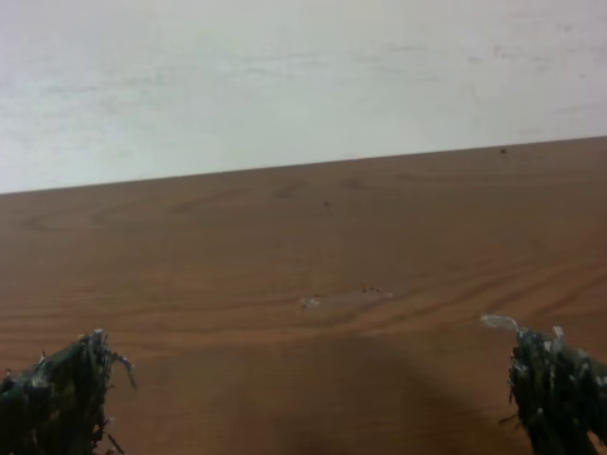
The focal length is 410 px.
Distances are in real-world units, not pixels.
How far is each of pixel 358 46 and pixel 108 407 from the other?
47.5 cm

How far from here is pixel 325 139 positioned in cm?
57.9

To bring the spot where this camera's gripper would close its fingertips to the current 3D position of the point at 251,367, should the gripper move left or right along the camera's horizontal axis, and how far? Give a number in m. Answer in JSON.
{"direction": "left", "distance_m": 0.038}

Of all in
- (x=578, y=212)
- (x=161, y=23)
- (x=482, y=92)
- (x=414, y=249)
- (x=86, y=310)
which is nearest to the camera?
(x=86, y=310)

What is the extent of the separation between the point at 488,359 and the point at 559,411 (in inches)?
9.24

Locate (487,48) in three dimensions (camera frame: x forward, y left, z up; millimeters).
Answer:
(530, -239, 233)

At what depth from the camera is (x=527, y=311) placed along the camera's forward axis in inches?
12.95

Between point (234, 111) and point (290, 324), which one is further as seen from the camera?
point (234, 111)

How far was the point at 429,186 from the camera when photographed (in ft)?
1.707

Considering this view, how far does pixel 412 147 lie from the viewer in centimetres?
59.3

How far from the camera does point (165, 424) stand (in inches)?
10.51

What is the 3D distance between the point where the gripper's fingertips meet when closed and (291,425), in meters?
0.189

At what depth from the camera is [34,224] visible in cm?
51.0

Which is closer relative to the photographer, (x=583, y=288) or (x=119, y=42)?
(x=583, y=288)

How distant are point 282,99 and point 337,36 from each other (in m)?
0.104

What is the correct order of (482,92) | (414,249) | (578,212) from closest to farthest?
(414,249) → (578,212) → (482,92)

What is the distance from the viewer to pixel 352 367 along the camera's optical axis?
29.5 centimetres

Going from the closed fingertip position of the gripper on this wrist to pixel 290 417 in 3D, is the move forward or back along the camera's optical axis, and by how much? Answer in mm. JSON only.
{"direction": "forward", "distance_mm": 170}

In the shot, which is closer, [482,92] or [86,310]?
[86,310]

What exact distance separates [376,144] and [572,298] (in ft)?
1.077

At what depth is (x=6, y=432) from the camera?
65 millimetres

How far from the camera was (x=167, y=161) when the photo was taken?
58.5 centimetres

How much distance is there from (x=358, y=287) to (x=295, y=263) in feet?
0.232

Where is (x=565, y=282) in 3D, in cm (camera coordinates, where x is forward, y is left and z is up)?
(35.3, -22.6, -4.7)

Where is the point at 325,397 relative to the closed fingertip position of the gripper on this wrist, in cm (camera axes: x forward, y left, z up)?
(18.1, -1.6, -8.0)

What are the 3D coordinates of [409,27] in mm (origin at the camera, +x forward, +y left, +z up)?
(511, -132, 251)

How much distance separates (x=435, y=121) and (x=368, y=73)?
12.0 cm
